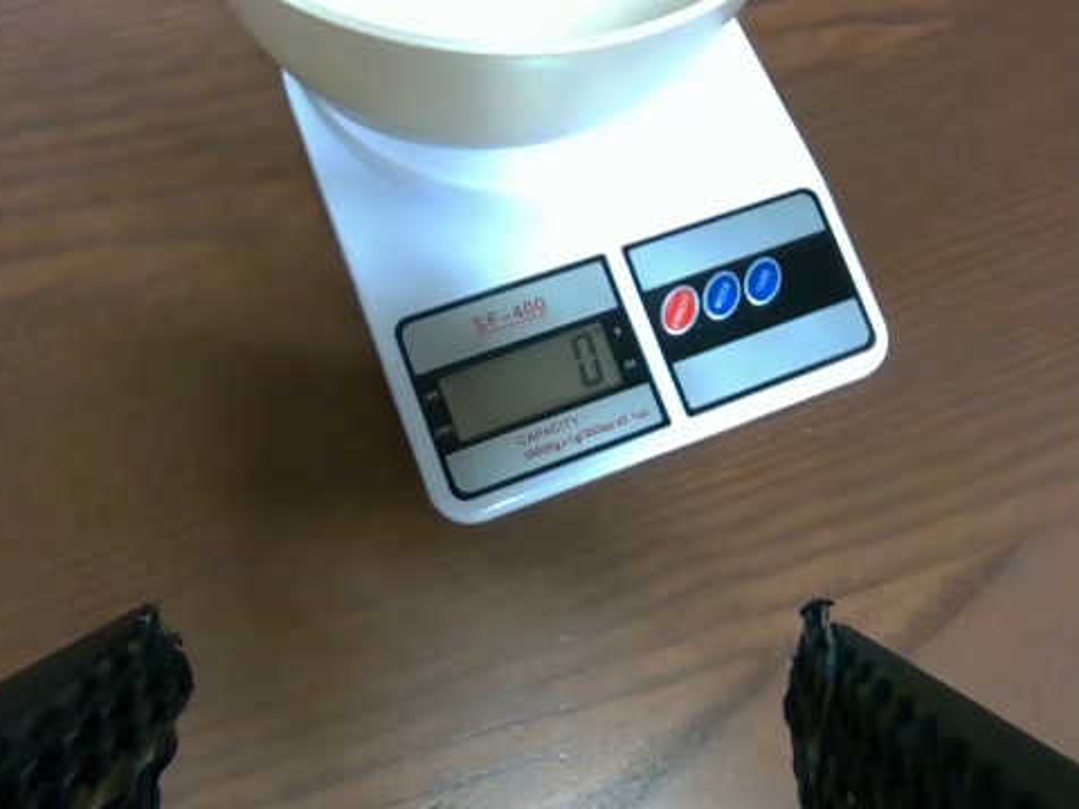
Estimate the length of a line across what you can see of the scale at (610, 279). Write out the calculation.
Real span: about 15.0 cm
Edge pixels: (363, 307), (803, 145)
Span in the image = sqrt((803 - 363)^2 + (307 - 145)^2) = 469 px
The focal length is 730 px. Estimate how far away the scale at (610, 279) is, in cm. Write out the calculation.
Distance from the camera = focal length * real span / span in the image = 730 * 15.0 / 469 = 23.3 cm
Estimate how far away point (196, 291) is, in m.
0.233
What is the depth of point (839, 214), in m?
0.255
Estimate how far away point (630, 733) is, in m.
0.208
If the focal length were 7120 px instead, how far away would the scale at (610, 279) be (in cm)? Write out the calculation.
Distance from the camera = focal length * real span / span in the image = 7120 * 15.0 / 469 = 227.7 cm
